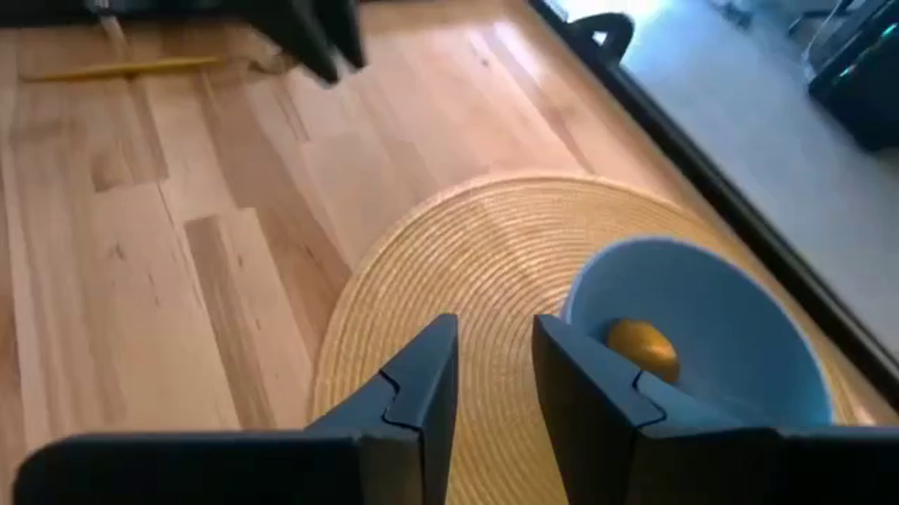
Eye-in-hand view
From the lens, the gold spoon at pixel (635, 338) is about 292mm away.
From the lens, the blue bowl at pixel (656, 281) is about 294mm away.
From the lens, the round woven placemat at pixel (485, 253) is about 330mm away.
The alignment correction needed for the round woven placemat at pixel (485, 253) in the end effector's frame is 9mm to the right and 59mm down.
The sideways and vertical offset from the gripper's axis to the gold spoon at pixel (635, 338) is 103mm to the right and 97mm down.
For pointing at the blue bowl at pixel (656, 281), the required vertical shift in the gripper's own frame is down.
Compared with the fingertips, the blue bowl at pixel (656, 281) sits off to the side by 118mm to the right.
